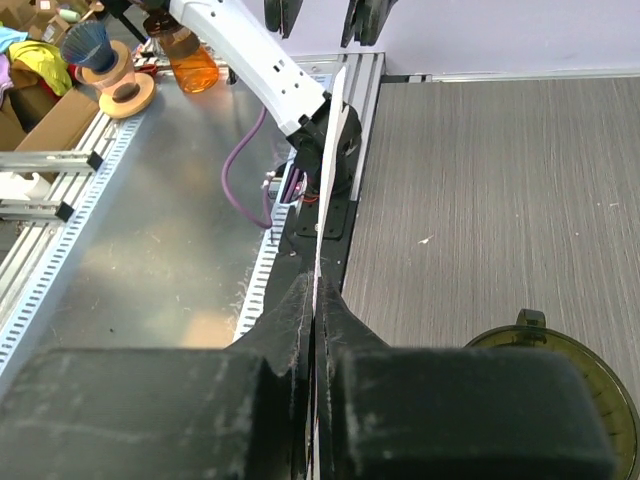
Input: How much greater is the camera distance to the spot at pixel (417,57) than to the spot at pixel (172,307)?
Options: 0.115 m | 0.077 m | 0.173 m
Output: 0.173 m
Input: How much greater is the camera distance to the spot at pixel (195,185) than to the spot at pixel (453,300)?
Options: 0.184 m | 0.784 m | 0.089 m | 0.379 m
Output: 0.184 m
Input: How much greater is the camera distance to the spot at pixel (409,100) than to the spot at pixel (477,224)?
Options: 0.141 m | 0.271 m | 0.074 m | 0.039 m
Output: 0.141 m
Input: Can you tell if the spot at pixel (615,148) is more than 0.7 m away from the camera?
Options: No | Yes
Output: No
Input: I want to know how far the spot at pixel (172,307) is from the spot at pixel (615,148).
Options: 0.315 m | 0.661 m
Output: 0.661 m
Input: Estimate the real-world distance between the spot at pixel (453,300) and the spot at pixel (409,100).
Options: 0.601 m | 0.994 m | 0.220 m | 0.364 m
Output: 0.364 m
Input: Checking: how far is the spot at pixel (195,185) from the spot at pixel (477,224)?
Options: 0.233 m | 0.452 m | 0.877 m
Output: 0.452 m
